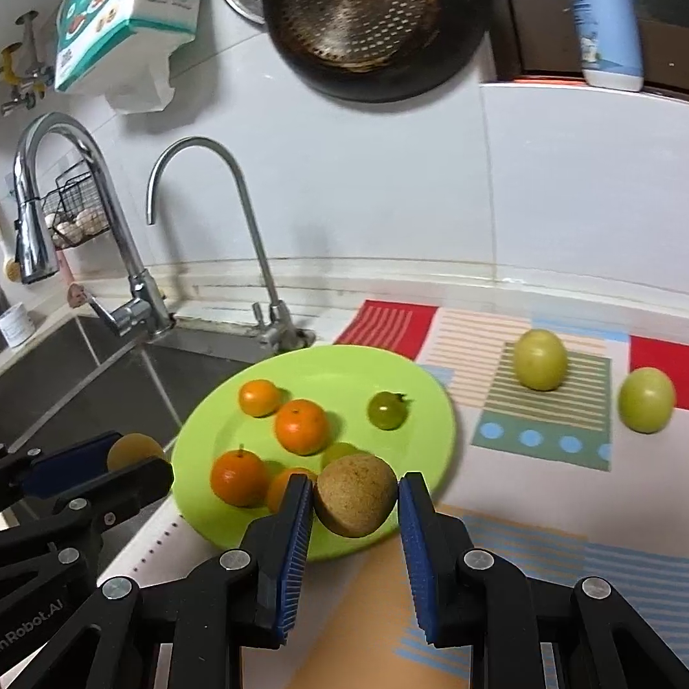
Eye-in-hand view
Looking at this photo, which side of the chrome tap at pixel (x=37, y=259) holds the green tomato at pixel (x=645, y=394), left or right?
=> right
Working up from the photo's lower edge, would the chrome tap be met later than the green tomato at pixel (x=645, y=394)?
=> yes
If objects in the photo were listed from top to bottom, which of the chrome tap or the green tomato at pixel (x=645, y=394) would come later?
=> the green tomato
Does hugging the right side of the frame give more or less clearance from the chrome tap than hugging the left side?
=> more
After turning the image a quarter turn clockwise, would the green tomato at pixel (x=645, y=394) sit below or above the orange at pixel (x=300, y=423)?
=> below
